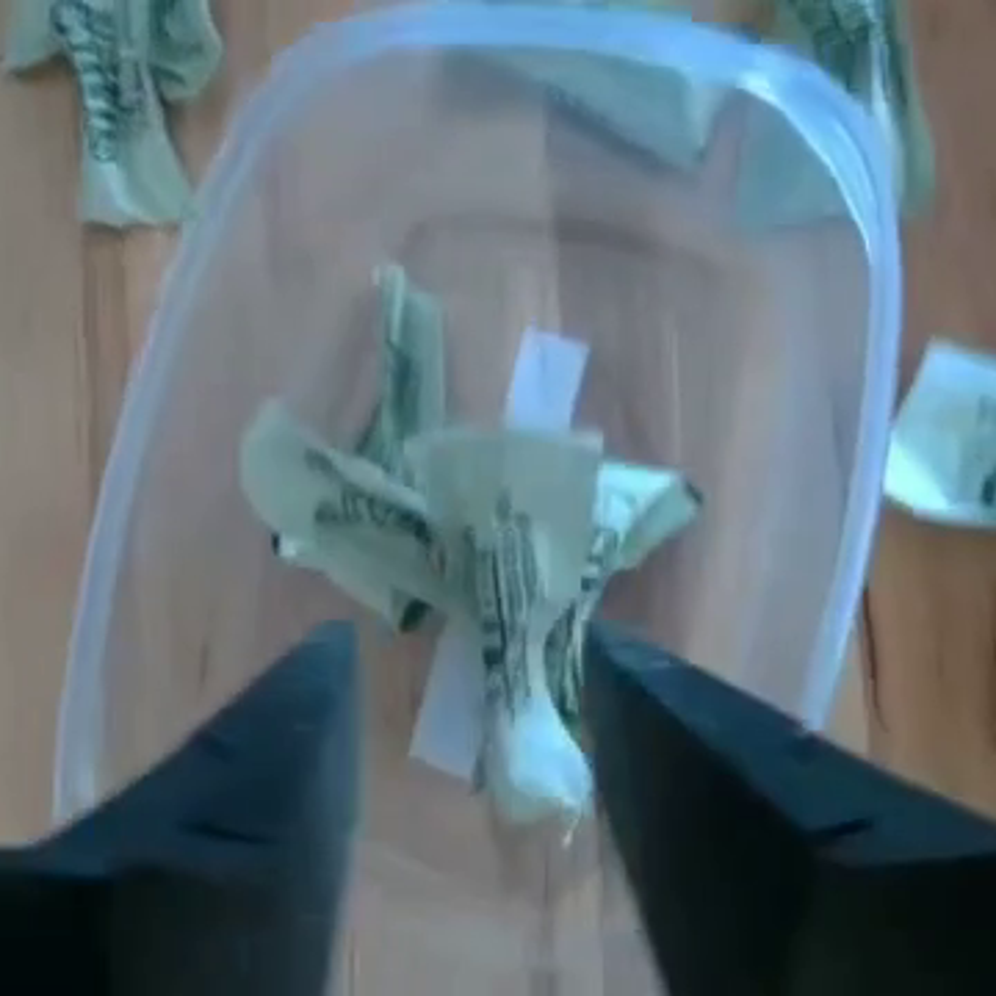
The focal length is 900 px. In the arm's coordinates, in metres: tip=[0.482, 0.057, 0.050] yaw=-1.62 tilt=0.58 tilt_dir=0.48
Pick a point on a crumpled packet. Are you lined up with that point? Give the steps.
Crumpled packet: at (507, 679)
Where the gripper would land: (533, 645)
Offset right in the image ~ -0.005 m
Offset up in the image ~ -0.006 m
Image right, in the arm's axes = (cos(yaw), sin(yaw)) = (cos(-1.62), sin(-1.62)) = (-0.049, -0.999)
Image up, in the arm's axes = (-sin(yaw), cos(yaw)) = (0.999, -0.049)
Move = offset right * image right + offset up * image up = -0.005 * (-0.049, -0.999) + (-0.006) * (0.999, -0.049) = (-0.006, 0.005) m
New position = tip + move = (0.482, 0.057) + (-0.006, 0.005) = (0.476, 0.062) m
Length of the move = sqrt((-0.006)**2 + 0.005**2) = 0.008 m
Lined up (within 0.02 m)? 0.008 < 0.02, so yes
